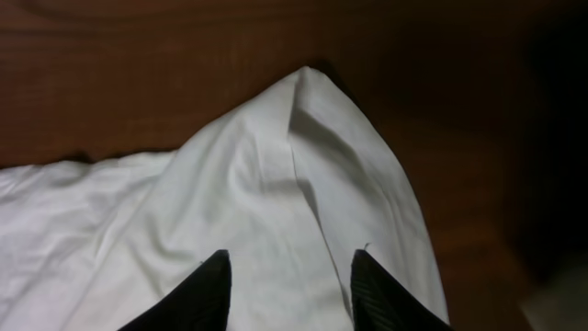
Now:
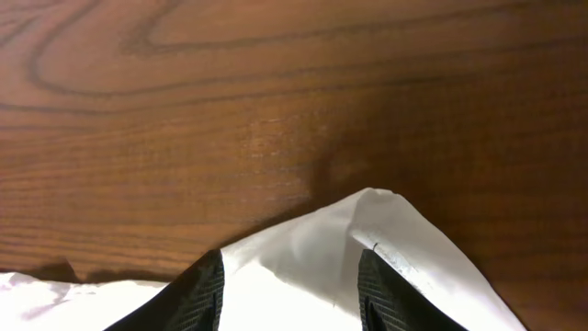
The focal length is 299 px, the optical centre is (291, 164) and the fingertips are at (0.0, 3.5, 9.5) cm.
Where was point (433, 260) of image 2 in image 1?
[346, 116]
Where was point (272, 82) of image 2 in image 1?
[246, 11]
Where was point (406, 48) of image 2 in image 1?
out of view
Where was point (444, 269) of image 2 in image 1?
[352, 121]
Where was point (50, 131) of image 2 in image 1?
[53, 50]
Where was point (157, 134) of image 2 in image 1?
[155, 51]
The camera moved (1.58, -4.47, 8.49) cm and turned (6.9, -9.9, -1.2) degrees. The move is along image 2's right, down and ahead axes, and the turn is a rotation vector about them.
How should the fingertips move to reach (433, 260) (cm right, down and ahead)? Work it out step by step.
In image 1: (346, 116)
Lens distortion: small
With the camera's turn undone = (346, 116) rotated by (-6.9, 9.9, 1.2) degrees = (401, 153)
Disparity in y = 153 - 260 = -107 px
Pixels from centre = 153 - 164 = -11 px
Depth = (focal length · move down - pixels from centre · move ahead) / disparity = (299 · (-4.47) - (-11) · 8.49) / (-107) = (-1336.53 - (-93.39)) / (-107) = -1243.14 / (-107) = 11.6 cm
Right of the camera = (x - centre x) · depth / focal length = (433 - 291) · 11.6 / 299 = 5.5 cm
Down from the camera = (y - centre y) · depth / focal length = (260 - 164) · 11.6 / 299 = 3.7 cm
Offset = (right, down, depth) - fingertips = (5.5, 3.7, 11.6) - (0.0, 3.5, 9.5) = (5.5, 0.2, 2.1) cm
Between the fingers? no
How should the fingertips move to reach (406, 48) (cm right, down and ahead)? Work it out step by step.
In image 1: out of view, so can't triangulate
Estimated depth ≈ 13.1 cm
Right of the camera = (x - centre x) · depth / focal length = (406 - 291) · 13.1 / 299 = 5.0 cm
Down from the camera = (y - centre y) · depth / focal length = (48 - 164) · 13.1 / 299 = -5.1 cm
Offset = (right, down, depth) - fingertips = (5.0, -5.1, 13.1) - (0.0, 3.5, 9.5) = (5.0, -8.6, 3.6) cm
Between the fingers? no
